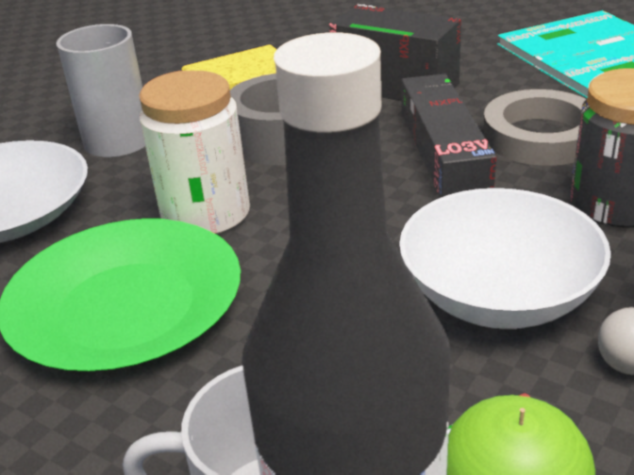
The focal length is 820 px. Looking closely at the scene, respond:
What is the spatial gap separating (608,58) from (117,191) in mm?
550

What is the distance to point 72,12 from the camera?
1.174 metres

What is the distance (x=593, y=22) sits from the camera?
993 millimetres

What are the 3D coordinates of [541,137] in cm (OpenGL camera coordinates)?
(20.5, 9.2, -74.6)

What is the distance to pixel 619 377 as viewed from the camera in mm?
530

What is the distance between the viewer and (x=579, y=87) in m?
0.864

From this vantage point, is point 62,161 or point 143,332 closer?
point 143,332

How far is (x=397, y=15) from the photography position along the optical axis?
2.880 ft

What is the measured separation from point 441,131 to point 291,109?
0.518 metres

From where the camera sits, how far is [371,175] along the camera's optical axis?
0.803ft

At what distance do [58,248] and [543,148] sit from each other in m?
0.430

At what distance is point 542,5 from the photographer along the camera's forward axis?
3.557 feet

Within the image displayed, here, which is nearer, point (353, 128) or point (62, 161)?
point (353, 128)

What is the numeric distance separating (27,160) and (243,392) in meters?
0.430

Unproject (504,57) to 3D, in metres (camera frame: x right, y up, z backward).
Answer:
(0.219, 0.212, -0.955)

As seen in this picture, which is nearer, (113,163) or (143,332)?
(143,332)

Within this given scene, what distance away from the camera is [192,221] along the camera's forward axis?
677 millimetres
